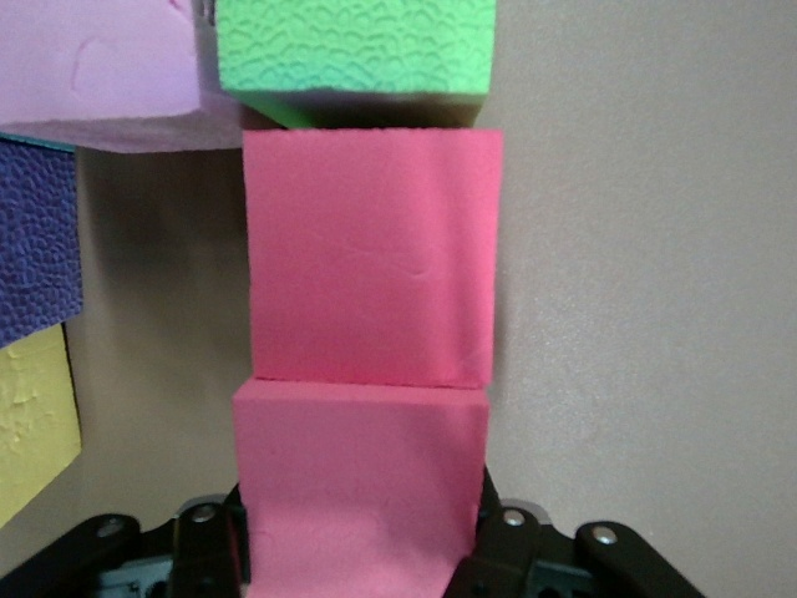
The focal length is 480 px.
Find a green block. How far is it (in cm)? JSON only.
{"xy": [356, 50], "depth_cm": 10.3}
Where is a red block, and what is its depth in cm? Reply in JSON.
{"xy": [359, 486], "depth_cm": 11.2}
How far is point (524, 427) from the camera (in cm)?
18.0
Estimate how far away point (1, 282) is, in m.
0.139
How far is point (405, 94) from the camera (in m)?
0.106
